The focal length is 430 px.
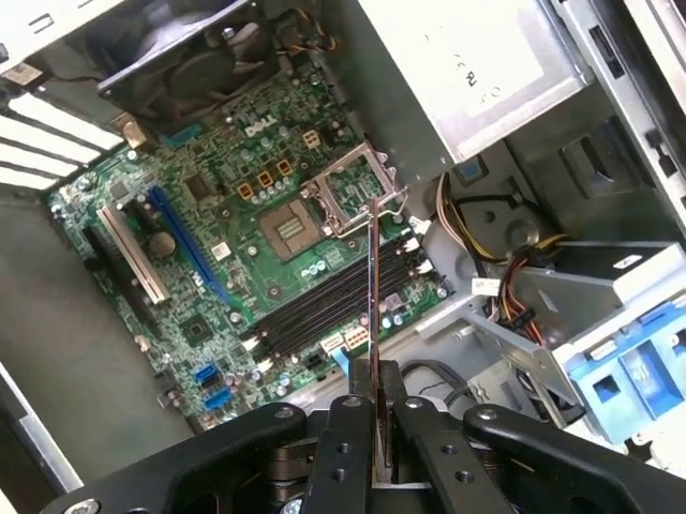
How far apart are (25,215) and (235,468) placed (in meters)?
0.317

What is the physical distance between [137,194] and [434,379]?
0.297 m

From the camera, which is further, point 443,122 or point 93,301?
point 93,301

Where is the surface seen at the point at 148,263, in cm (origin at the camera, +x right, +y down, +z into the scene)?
(-15.8, 0.1, 34.2)

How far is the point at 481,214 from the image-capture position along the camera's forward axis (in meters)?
0.364

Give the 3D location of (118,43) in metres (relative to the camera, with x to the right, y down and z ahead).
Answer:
(-0.110, -0.107, 0.204)

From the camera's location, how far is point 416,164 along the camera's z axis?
26.9cm

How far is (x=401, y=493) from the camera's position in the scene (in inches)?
3.31

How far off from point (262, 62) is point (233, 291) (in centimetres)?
17.7

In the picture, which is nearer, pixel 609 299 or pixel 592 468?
pixel 592 468

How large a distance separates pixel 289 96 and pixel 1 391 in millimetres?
271

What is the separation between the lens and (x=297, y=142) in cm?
34.5

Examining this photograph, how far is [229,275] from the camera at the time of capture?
1.149 feet

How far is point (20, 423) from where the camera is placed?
7.74 inches

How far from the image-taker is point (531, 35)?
207 millimetres

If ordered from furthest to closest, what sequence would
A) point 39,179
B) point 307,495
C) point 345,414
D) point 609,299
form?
point 39,179
point 609,299
point 345,414
point 307,495

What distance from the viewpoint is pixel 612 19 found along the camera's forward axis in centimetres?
19.7

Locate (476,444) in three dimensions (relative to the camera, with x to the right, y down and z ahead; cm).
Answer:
(3.3, 4.6, 10.5)

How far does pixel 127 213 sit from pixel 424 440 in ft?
1.065

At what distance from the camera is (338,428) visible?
10.1 cm

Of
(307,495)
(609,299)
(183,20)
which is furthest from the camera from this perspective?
(609,299)

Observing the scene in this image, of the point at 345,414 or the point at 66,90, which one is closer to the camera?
the point at 345,414

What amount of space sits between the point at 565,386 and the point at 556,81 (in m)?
0.155
